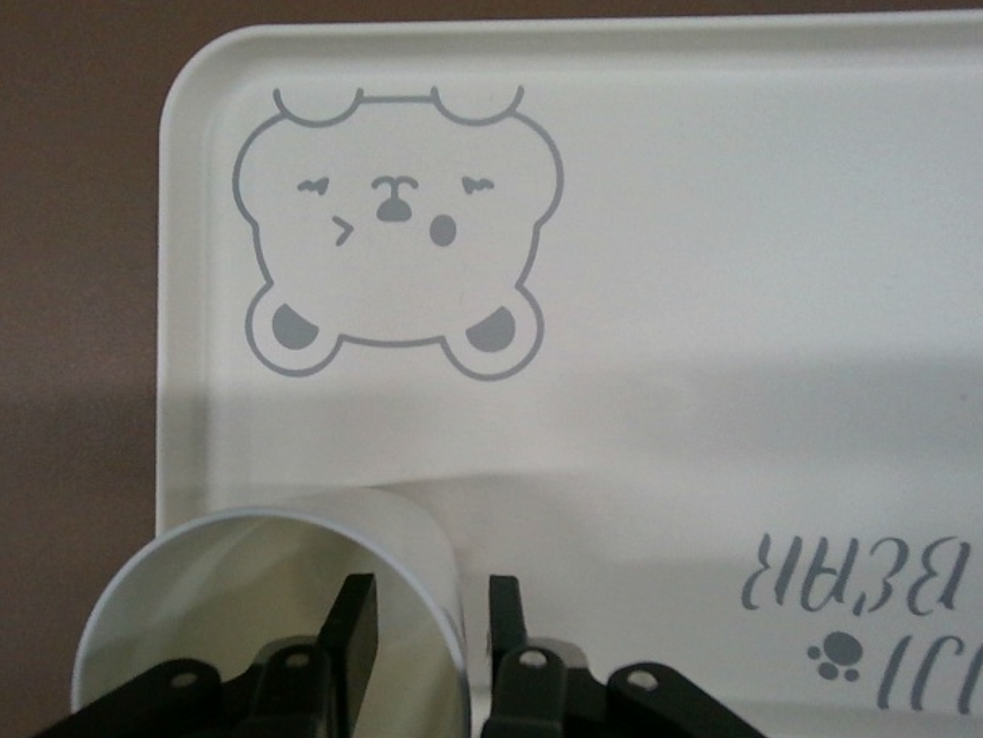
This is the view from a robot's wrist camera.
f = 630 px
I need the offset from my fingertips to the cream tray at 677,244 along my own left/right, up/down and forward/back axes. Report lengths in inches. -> 3in to the right, then 4in up, then 1in forward.
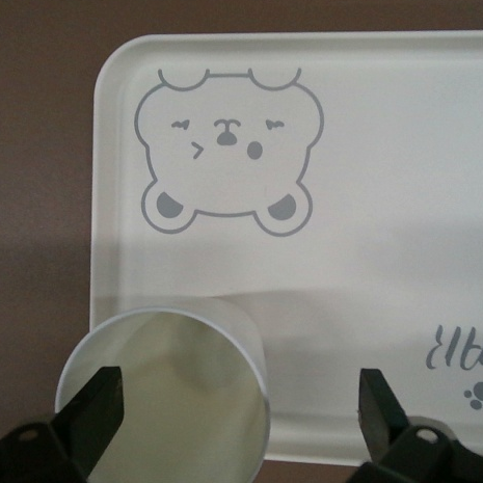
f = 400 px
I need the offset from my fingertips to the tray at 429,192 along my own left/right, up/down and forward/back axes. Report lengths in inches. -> 4in to the right, then 3in up, then 2in forward.
